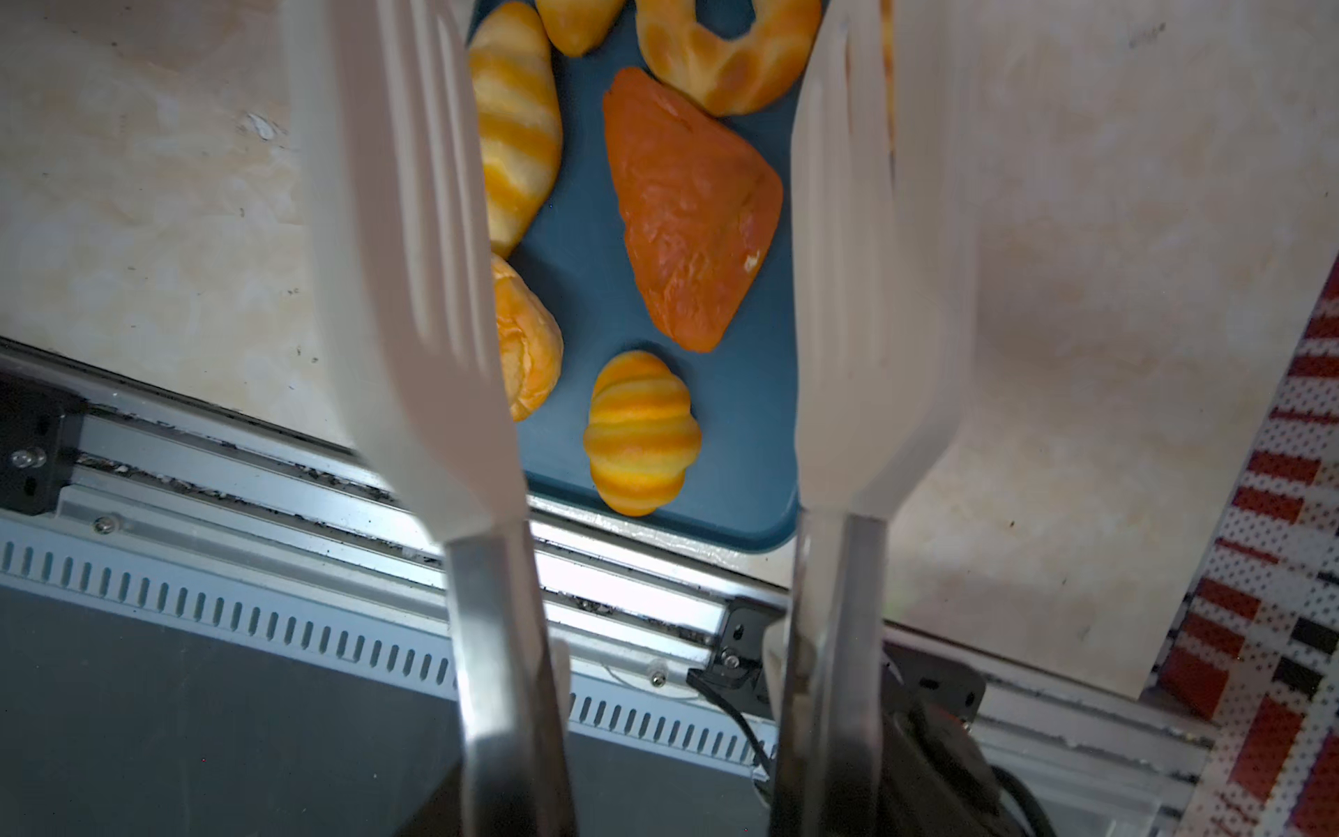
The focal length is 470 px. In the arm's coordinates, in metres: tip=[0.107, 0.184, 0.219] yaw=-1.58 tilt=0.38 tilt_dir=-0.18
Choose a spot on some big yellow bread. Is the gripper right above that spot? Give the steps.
Big yellow bread: at (644, 437)
Where the gripper would land: (652, 476)
Error right in the picture ~ -0.005 m
Error up in the picture ~ 0.021 m
Picture right, in the arm's axes = (cos(yaw), sin(yaw)) = (cos(-1.58), sin(-1.58)) = (-0.009, -1.000)
Picture up, in the arm's axes = (-sin(yaw), cos(yaw)) = (1.000, -0.009)
Move = error right * picture right + error up * picture up = -0.005 * (-0.009, -1.000) + 0.021 * (1.000, -0.009) = (0.021, 0.005) m
New position = tip + move = (0.107, 0.184) + (0.021, 0.005) = (0.128, 0.189) m
Length of the move = sqrt(0.021**2 + 0.005**2) = 0.022 m
Lined up (within 0.02 m)? 0.022 >= 0.02, so no
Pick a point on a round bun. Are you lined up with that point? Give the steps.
Round bun: at (732, 77)
Where the gripper would land: (652, 476)
Error right in the picture ~ 0.044 m
Error up in the picture ~ 0.204 m
Picture right, in the arm's axes = (cos(yaw), sin(yaw)) = (cos(-1.58), sin(-1.58)) = (-0.009, -1.000)
Picture up, in the arm's axes = (-sin(yaw), cos(yaw)) = (1.000, -0.009)
Move = error right * picture right + error up * picture up = 0.044 * (-0.009, -1.000) + 0.204 * (1.000, -0.009) = (0.204, -0.046) m
New position = tip + move = (0.107, 0.184) + (0.204, -0.046) = (0.311, 0.138) m
Length of the move = sqrt(0.204**2 + (-0.046)**2) = 0.209 m
Lined up (within 0.02 m)? 0.209 >= 0.02, so no
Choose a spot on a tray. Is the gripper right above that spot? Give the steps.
Tray: at (736, 503)
Where the gripper would land: (652, 476)
Error right in the picture ~ 0.056 m
Error up in the picture ~ -0.028 m
Picture right, in the arm's axes = (cos(yaw), sin(yaw)) = (cos(-1.58), sin(-1.58)) = (-0.009, -1.000)
Picture up, in the arm's axes = (-sin(yaw), cos(yaw)) = (1.000, -0.009)
Move = error right * picture right + error up * picture up = 0.056 * (-0.009, -1.000) + (-0.028) * (1.000, -0.009) = (-0.029, -0.056) m
New position = tip + move = (0.107, 0.184) + (-0.029, -0.056) = (0.078, 0.128) m
Length of the move = sqrt((-0.029)**2 + (-0.056)**2) = 0.063 m
Lined up (within 0.02 m)? 0.063 >= 0.02, so no
